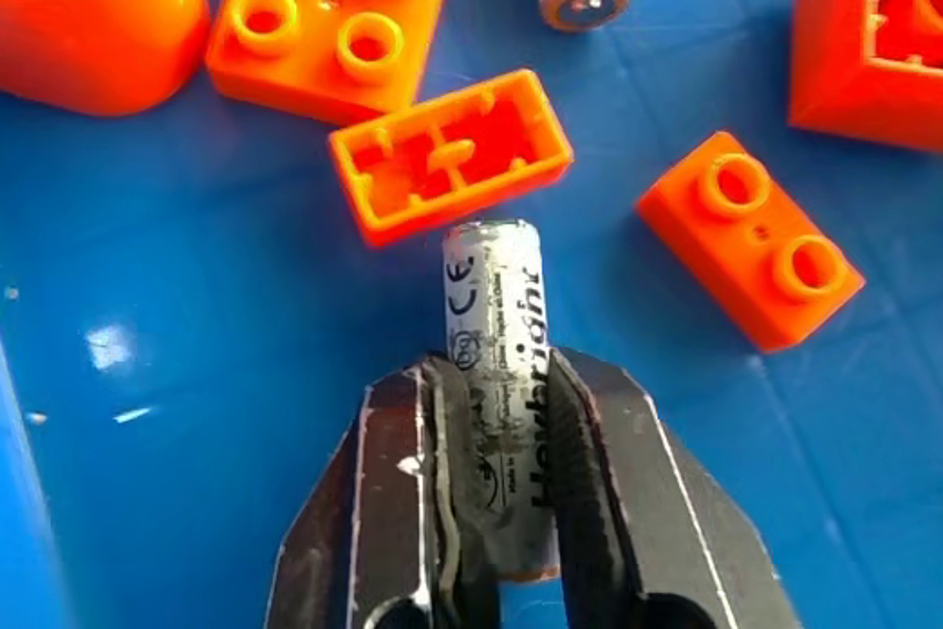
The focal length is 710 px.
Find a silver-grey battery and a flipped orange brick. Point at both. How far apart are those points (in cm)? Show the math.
Silver-grey battery: at (497, 322), depth: about 9.5 cm
Flipped orange brick: at (454, 156), depth: about 10.7 cm
Difference in the image plane: about 2.5 cm
Depth difference = 10.7 - 9.5 = 1.2 cm
Straight-line distance = sqrt(difference in the image plane^2 + depth difference^2) = sqrt(2.5^2 + 1.2^2) = 2.8 cm
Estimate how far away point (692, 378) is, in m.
0.116
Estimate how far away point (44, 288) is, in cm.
11.1
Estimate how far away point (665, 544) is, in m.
0.062
